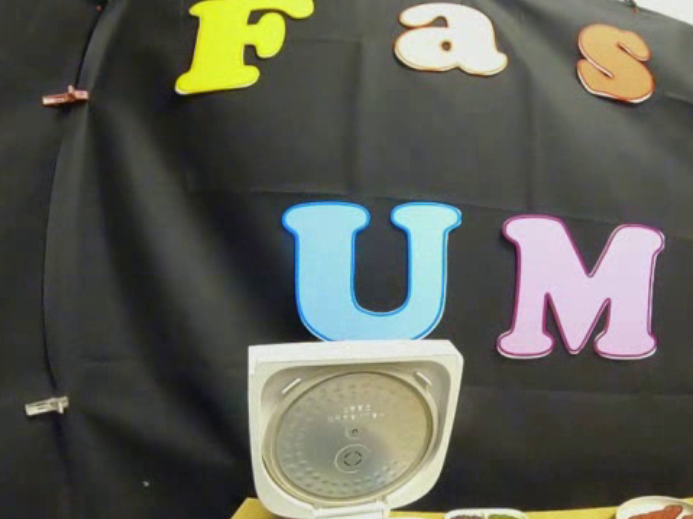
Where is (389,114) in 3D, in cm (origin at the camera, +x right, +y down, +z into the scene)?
(8.4, -32.7, 87.0)

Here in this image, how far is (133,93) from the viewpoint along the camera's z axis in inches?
35.10

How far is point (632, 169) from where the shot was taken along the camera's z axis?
82.2cm

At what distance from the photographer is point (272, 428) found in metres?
0.46

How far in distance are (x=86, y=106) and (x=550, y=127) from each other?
986 millimetres

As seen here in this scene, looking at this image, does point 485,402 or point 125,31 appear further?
point 125,31

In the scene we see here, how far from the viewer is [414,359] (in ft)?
1.53

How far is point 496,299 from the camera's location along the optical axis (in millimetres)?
817

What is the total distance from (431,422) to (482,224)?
471 millimetres

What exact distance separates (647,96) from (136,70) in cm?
113.5

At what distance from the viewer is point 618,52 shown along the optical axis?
85.3 centimetres

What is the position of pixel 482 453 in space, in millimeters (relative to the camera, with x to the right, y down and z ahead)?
(264, 408, 777)

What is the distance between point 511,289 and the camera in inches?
32.14

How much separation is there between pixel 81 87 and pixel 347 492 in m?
1.07

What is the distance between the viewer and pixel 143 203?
2.803 feet

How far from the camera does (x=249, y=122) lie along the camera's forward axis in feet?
2.87

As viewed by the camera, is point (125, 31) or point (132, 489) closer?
point (132, 489)

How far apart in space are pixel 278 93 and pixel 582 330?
0.79 m

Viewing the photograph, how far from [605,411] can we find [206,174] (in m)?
0.95

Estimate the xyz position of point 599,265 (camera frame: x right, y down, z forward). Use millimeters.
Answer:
(491, -7, 809)
